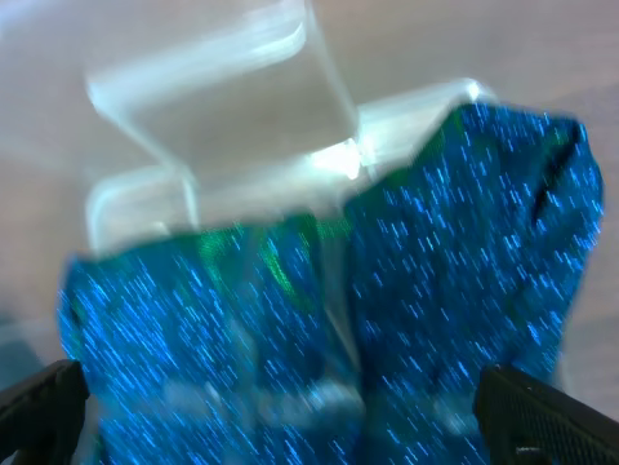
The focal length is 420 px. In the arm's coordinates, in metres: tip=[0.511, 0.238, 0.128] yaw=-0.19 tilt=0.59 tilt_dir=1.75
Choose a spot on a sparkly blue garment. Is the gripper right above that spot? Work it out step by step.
Sparkly blue garment: pixel (204, 333)
Spot straight below the gripper: (341, 324)
Offset right in the image ≈ -0.057 m
Offset up in the image ≈ -0.001 m
Image right, in the arm's axes = (cos(yaw), sin(yaw)) = (cos(-0.19), sin(-0.19)) = (0.982, -0.189)
Image up, in the arm's axes = (-sin(yaw), cos(yaw)) = (0.189, 0.982)
Move = offset right * image right + offset up * image up = -0.057 * (0.982, -0.189) + (-0.001) * (0.189, 0.982) = (-0.056, 0.010) m
New position = tip + move = (0.511, 0.238) + (-0.056, 0.010) = (0.455, 0.248) m
Length of the move = sqrt((-0.056)^2 + 0.010^2) = 0.057 m
Lined up (within 0.02 m)? 0.057 >= 0.02, so no
